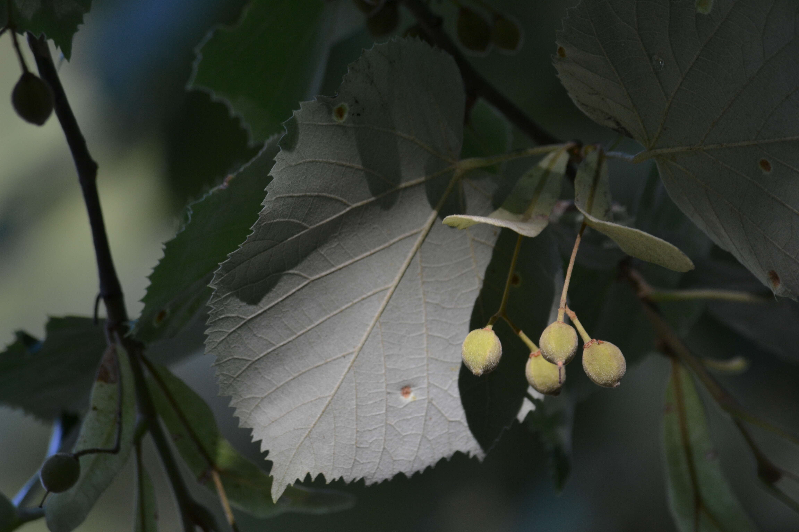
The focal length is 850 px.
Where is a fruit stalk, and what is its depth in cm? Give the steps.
Location: (569, 273)
Edges: (558, 320), (583, 222)
Apparent size = sqrt((583 - 558)^2 + (320 - 222)^2) = 101 px
Physical size: about 1.5 cm
Depth = focal length * physical size / apparent size = 850 * 1.5 / 101 = 12.6 cm
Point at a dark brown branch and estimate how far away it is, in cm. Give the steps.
Location: (85, 184)
Edges: (42, 36), (124, 323)
Apparent size = sqrt((124 - 42)^2 + (323 - 36)^2) = 298 px
Physical size: about 5.8 cm
Depth = focal length * physical size / apparent size = 850 * 5.8 / 298 = 16.5 cm
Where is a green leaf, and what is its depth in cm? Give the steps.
Location: (356, 278)
Edges: (324, 473), (401, 39)
Apparent size = sqrt((401 - 324)^2 + (473 - 39)^2) = 441 px
Physical size: about 7.5 cm
Depth = focal length * physical size / apparent size = 850 * 7.5 / 441 = 14.5 cm
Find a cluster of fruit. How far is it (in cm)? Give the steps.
Location: (549, 356)
Edges: (461, 351), (626, 362)
Apparent size = sqrt((626 - 461)^2 + (362 - 351)^2) = 165 px
Physical size: about 2.5 cm
Depth = focal length * physical size / apparent size = 850 * 2.5 / 165 = 12.9 cm
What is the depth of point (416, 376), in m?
0.150
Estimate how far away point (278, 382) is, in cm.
14.4
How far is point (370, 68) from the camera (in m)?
0.139
